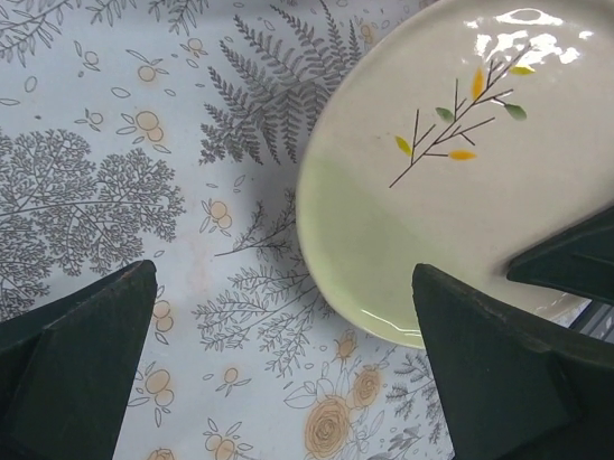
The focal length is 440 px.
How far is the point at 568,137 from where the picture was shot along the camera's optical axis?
23.0 centimetres

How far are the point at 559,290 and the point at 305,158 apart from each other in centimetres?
17.3

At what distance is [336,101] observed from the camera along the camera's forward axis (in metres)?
0.205

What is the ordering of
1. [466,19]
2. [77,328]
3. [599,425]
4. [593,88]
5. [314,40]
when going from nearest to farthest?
[599,425], [77,328], [466,19], [593,88], [314,40]

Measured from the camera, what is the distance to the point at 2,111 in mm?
177

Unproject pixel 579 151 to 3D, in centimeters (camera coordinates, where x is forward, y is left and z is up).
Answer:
(23.4, -14.3, 4.1)

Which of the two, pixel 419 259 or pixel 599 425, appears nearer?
pixel 599 425

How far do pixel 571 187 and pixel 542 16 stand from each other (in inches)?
3.69

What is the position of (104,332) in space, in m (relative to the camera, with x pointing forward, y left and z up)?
(0.109, 0.051, -0.026)

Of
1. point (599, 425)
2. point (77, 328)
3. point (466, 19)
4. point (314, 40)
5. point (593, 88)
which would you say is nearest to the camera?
point (599, 425)

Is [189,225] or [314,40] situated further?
[314,40]

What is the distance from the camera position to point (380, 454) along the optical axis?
32.8cm

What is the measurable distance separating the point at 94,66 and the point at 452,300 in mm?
187

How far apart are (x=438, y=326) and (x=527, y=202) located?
0.493 ft

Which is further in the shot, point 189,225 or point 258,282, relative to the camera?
point 258,282

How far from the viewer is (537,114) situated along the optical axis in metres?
0.222

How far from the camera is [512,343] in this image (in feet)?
0.283

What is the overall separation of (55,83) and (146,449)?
7.13 inches

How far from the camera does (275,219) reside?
267mm

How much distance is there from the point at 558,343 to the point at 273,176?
20.2 cm

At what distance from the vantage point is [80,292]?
110 millimetres

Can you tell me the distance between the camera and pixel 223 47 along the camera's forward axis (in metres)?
0.243

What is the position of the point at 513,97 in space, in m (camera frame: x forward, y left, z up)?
(0.216, -0.101, 0.065)
